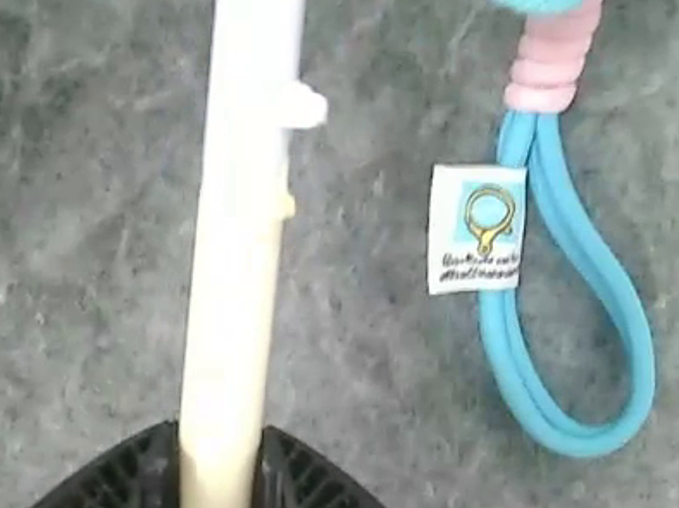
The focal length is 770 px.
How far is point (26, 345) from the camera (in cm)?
18.7
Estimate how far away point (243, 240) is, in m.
0.120
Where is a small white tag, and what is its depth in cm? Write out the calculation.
Location: (476, 210)
Endpoints: (474, 290), (479, 166)
Span in pixels = sqrt((479 - 474)^2 + (290 - 166)^2) = 124 px
Real span ≈ 3.0 cm
Depth = focal length * real span / span in pixels = 770 * 3.0 / 124 = 18.6 cm
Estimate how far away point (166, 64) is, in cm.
17.8
